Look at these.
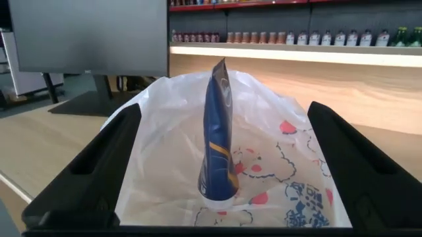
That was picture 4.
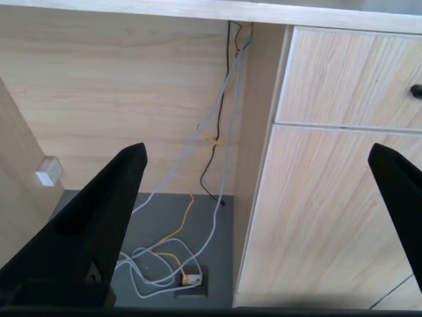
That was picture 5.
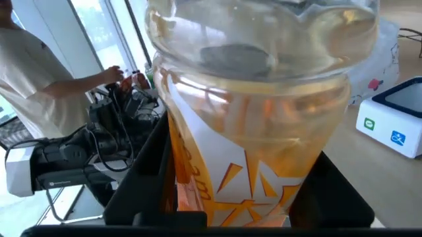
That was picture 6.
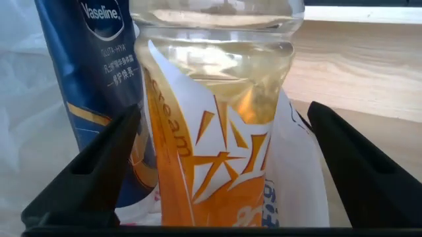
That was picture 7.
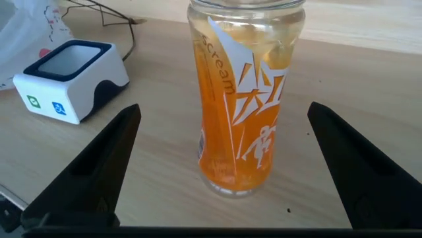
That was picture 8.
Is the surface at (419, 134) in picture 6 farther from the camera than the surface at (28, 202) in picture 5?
no

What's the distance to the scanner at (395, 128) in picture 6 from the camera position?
approx. 29.6 centimetres

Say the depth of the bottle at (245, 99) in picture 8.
approx. 12.6 centimetres

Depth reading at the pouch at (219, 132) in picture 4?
approx. 23.6 centimetres

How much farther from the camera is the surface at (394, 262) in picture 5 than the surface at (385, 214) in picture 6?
35.3 centimetres

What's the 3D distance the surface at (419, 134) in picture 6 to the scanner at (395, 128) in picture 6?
approx. 2.6 centimetres

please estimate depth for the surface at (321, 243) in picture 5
approx. 58.5 centimetres

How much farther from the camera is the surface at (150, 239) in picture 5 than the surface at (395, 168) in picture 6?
82.8 centimetres

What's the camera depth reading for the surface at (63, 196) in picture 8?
approx. 6.6 centimetres

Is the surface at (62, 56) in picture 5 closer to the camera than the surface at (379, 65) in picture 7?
no

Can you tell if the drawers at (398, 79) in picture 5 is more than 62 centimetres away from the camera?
no

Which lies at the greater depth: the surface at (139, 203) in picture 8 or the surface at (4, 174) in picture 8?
the surface at (4, 174) in picture 8

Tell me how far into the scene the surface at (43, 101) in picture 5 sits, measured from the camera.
approx. 100.5 centimetres

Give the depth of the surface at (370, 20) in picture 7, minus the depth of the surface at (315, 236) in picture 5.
-29.0 centimetres

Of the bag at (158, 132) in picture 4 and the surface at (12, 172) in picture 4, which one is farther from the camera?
the surface at (12, 172) in picture 4

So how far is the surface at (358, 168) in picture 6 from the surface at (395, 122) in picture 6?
approx. 8.5 centimetres

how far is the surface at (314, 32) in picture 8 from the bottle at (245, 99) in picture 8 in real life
approx. 39.7 centimetres

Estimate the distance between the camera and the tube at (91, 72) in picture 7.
approx. 12.9 centimetres

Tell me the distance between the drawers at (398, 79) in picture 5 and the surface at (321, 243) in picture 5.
approx. 37.1 centimetres

